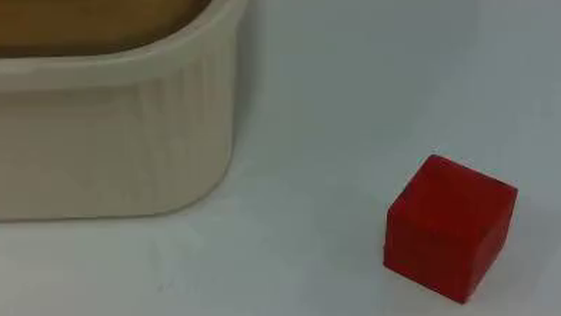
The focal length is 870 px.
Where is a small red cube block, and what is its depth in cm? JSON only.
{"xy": [451, 229], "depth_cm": 43.4}
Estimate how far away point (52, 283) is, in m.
0.487
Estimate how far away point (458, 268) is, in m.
0.443
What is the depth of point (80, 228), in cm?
51.2
